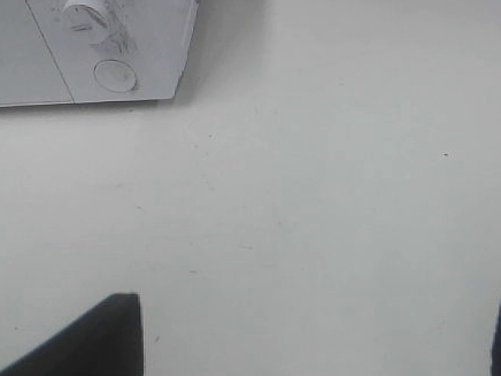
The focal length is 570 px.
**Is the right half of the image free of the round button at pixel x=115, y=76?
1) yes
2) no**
1

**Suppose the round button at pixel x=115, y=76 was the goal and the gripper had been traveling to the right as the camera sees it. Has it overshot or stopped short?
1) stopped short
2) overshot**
2

